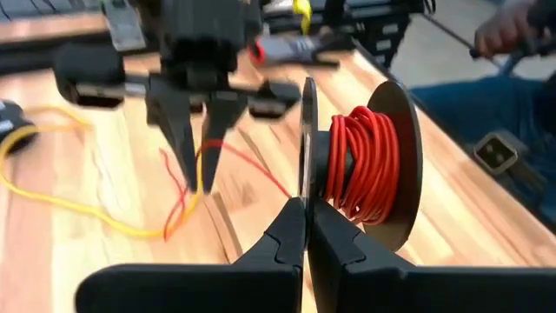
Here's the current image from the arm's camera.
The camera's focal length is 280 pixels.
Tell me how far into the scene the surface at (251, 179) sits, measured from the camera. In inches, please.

About 14.2 in

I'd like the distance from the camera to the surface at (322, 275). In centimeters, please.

About 7.6 cm

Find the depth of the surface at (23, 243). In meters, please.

About 0.285 m

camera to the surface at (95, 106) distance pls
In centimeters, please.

About 22.8 cm

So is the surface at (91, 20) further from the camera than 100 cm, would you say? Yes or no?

No

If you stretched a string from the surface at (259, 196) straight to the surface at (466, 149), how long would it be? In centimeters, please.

About 32.8 cm

